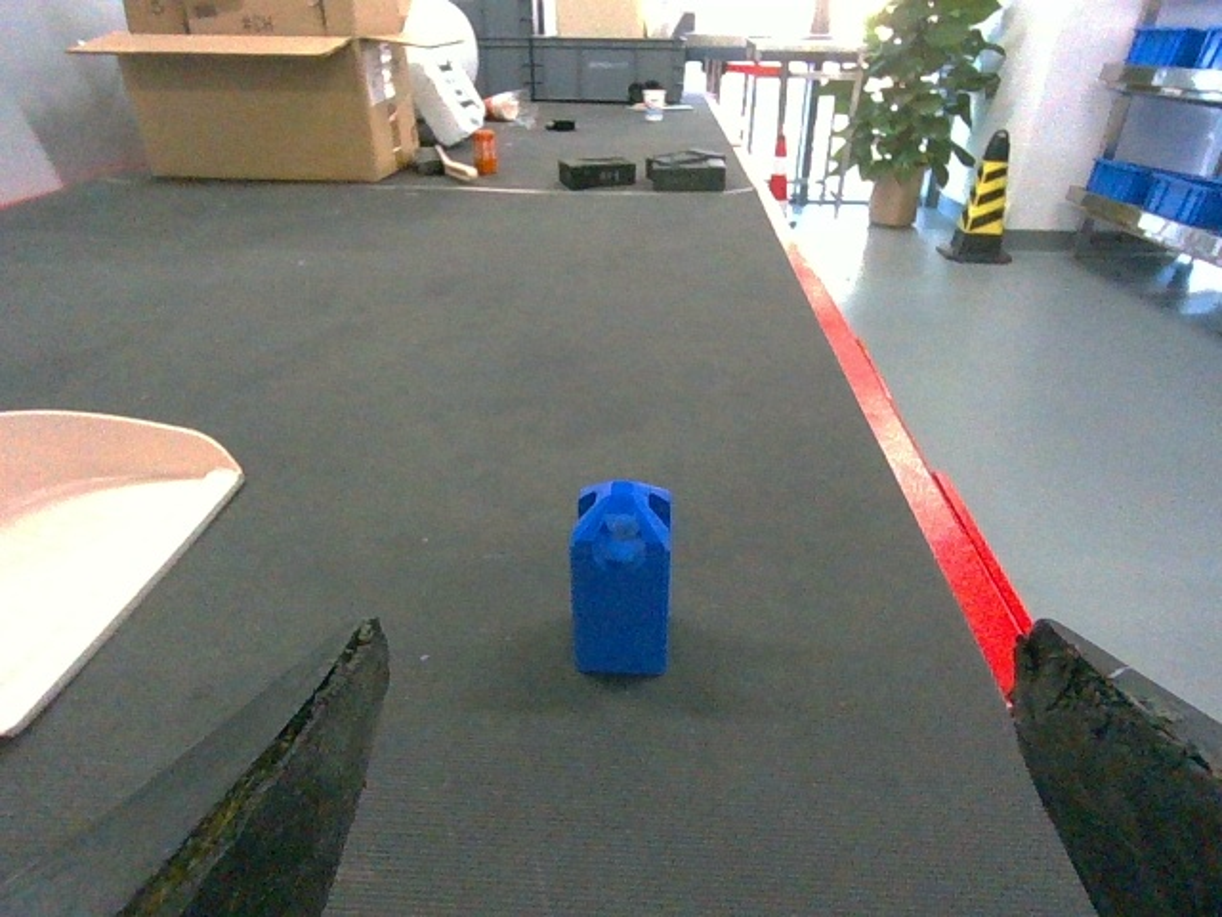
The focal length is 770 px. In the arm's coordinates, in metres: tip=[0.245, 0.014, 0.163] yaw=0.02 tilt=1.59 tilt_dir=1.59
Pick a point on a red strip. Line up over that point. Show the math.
Red strip: at (995, 612)
Spot straight below the gripper: below the image
Error right in the image ~ 0.194 m
Error up in the image ~ 0.260 m
Image right, in the arm's axes = (cos(yaw), sin(yaw)) = (cos(0.02), sin(0.02)) = (1.000, 0.020)
Image up, in the arm's axes = (-sin(yaw), cos(yaw)) = (-0.020, 1.000)
Move = error right * image right + error up * image up = 0.194 * (1.000, 0.020) + 0.260 * (-0.020, 1.000) = (0.189, 0.264) m
New position = tip + move = (0.245, 0.014) + (0.189, 0.264) = (0.434, 0.278) m
Length of the move = sqrt(0.189**2 + 0.264**2) = 0.325 m
Lined up before the move (within 0.02 m)? 0.325 >= 0.02, so no
